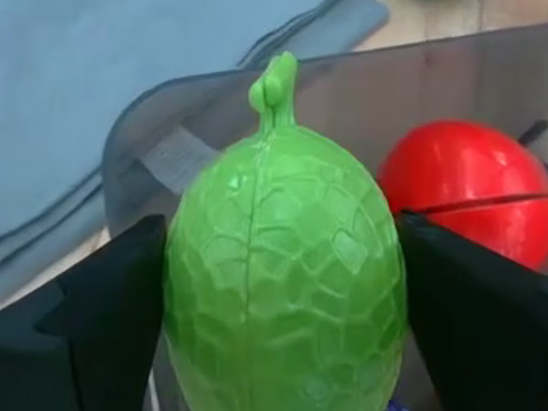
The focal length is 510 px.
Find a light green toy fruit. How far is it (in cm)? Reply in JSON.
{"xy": [286, 286], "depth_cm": 7.8}
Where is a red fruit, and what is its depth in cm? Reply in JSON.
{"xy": [461, 175], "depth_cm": 15.5}
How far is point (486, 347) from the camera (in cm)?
7.2
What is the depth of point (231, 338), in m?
0.079
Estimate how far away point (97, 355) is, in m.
0.066
